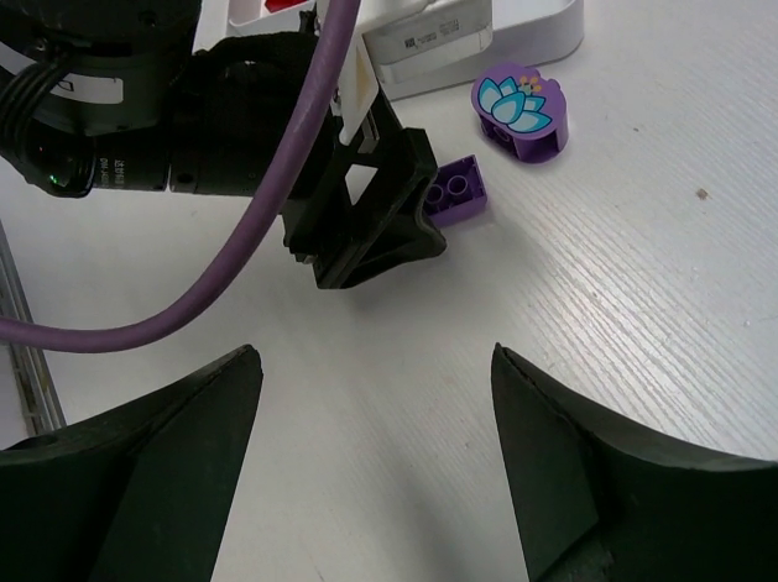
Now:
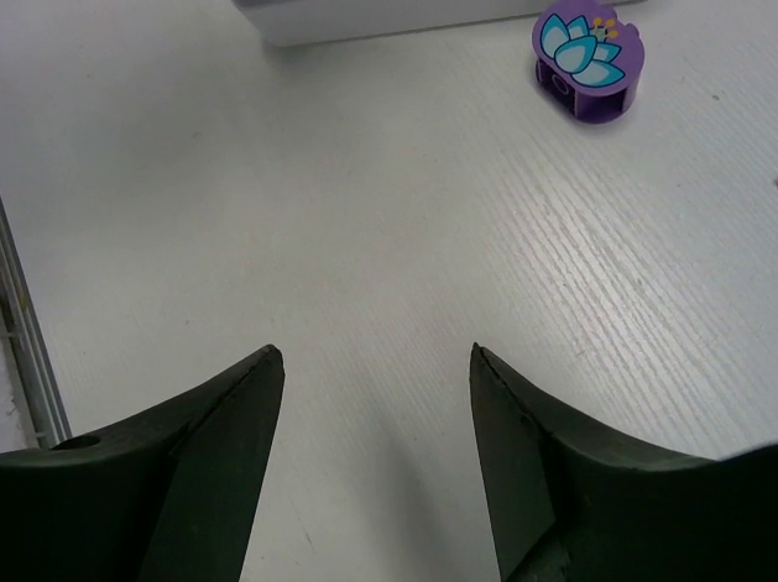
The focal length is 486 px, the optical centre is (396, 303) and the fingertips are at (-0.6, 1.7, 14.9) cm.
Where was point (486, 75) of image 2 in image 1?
[440, 134]
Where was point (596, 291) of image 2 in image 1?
[558, 307]
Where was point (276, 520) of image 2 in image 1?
[288, 562]
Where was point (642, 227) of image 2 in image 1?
[590, 247]
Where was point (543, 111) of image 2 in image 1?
[492, 157]
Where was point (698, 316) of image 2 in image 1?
[650, 319]
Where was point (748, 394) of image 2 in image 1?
[706, 384]
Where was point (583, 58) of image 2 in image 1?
[515, 110]
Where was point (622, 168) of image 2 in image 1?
[565, 198]
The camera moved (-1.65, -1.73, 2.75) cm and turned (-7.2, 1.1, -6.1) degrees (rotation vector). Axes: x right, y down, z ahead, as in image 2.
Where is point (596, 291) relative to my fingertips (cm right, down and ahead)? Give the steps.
In image 1: (558, 307)
Lens distortion: small
Without the rotation = (558, 307) rotated by (7.2, -1.1, 6.1) degrees = (550, 263)
Shift in x = 550 - 596 = -46 px
Pixels from centre = 550 - 396 = 154 px
Depth = (focal length × move right - pixels from centre × move ahead) / shift = (486 × (-1.65) - 154 × 2.75) / (-46) = (-801.9 - 423.5) / (-46) = -1225.4 / (-46) = 26.6 cm
Right of the camera = (x - centre x) × depth / focal length = (596 - 396) × 26.6 / 486 = 10.9 cm
Down from the camera = (y - centre y) × depth / focal length = (291 - 303) × 26.6 / 486 = -0.7 cm
From the fingertips = (right, down, depth) - fingertips = (10.9, -0.7, 26.6) - (-0.6, 1.7, 14.9) = (11.5, -2.4, 11.7) cm
If I closed now, would that point be between the fingertips? no
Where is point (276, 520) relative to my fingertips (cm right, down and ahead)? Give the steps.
In image 1: (288, 562)
Lens distortion: small
Without the rotation = (288, 562) rotated by (7.2, -1.1, 6.1) degrees = (262, 477)
Shift in y = 477 - 520 = -43 px
Pixels from centre = 477 - 303 = 174 px
Depth = (focal length × move down - pixels from centre × move ahead) / shift = (486 × (-1.73) - 174 × 2.75) / (-43) = (-840.78 - 478.5) / (-43) = -1319.28 / (-43) = 30.7 cm
Right of the camera = (x - centre x) × depth / focal length = (276 - 396) × 30.7 / 486 = -7.6 cm
Down from the camera = (y - centre y) × depth / focal length = (520 - 303) × 30.7 / 486 = 13.7 cm
From the fingertips = (right, down, depth) - fingertips = (-7.6, 13.7, 30.7) - (-0.6, 1.7, 14.9) = (-7.0, 12.0, 15.8) cm
If I closed now, would that point be between the fingertips? no
